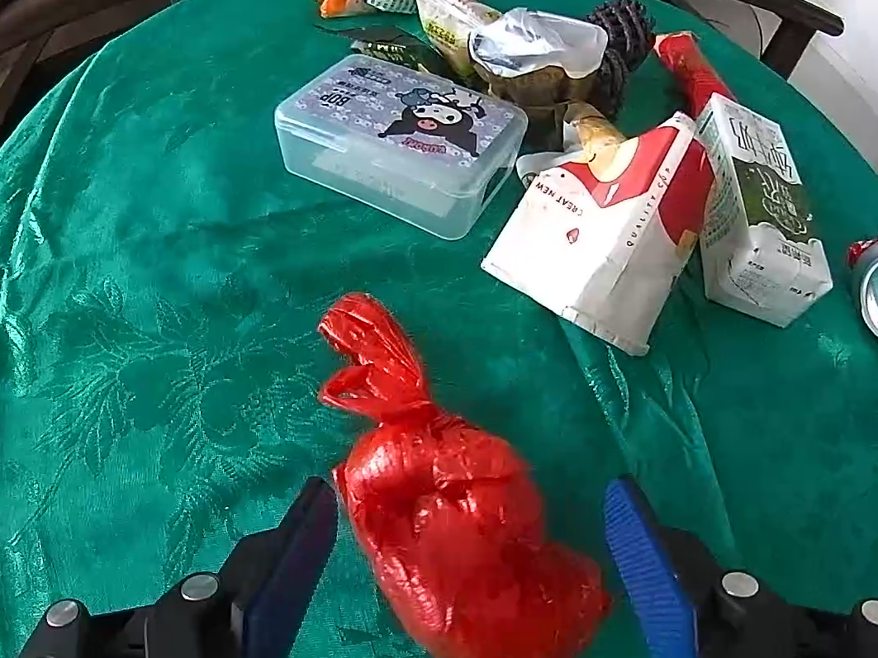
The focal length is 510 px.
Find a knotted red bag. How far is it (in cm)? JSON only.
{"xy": [457, 538], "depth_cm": 11.4}
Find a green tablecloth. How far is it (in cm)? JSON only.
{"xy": [126, 274], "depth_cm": 16.2}
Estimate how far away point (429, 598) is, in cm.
11.0
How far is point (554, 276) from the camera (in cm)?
16.3
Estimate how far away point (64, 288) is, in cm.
15.4
